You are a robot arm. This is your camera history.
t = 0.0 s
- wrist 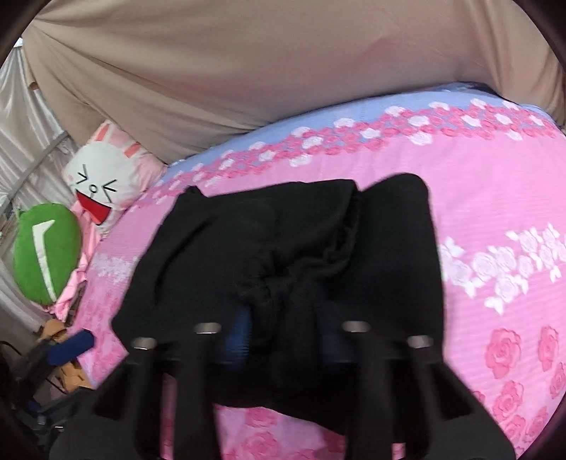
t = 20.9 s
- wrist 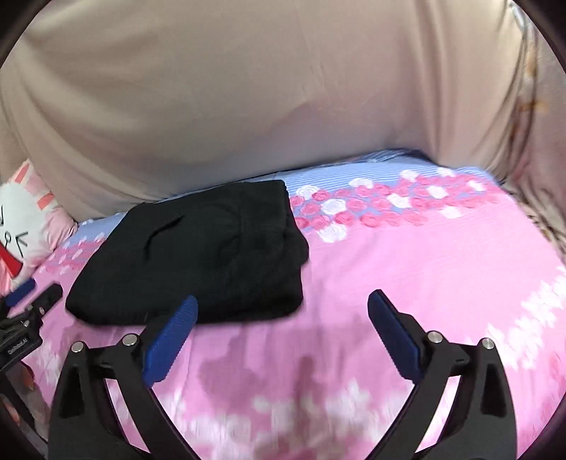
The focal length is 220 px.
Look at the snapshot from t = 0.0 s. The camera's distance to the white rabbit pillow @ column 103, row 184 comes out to 54.3 cm.
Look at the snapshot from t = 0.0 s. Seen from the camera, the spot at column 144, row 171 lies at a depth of 63.6 cm.
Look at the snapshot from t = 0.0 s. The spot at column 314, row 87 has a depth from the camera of 36.9 cm.
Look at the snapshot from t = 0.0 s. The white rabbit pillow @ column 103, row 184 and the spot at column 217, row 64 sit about 55.2 cm from each other.
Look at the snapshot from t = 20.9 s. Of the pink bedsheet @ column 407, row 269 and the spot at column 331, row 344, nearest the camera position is the spot at column 331, row 344.
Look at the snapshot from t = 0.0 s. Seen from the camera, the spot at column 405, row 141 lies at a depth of 27.0 cm.
